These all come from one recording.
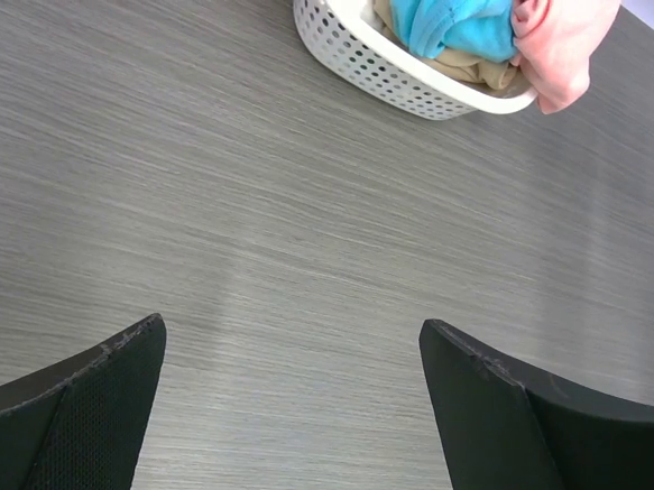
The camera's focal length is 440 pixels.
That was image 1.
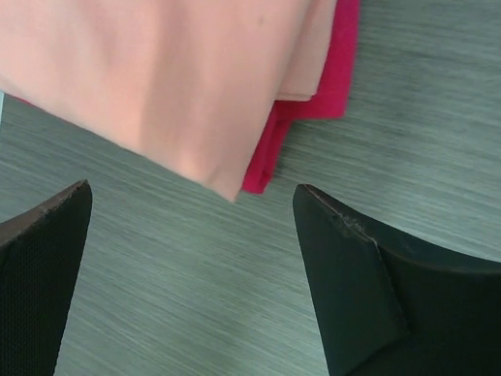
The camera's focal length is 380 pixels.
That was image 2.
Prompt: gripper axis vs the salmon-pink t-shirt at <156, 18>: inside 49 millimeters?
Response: yes

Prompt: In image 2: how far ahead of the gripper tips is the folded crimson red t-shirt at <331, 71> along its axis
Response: about 81 millimeters

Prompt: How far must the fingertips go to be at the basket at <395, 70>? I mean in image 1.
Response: about 267 millimeters

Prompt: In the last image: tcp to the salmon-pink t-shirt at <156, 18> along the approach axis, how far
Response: about 91 millimeters

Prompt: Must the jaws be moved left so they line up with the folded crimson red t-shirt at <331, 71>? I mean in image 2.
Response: no

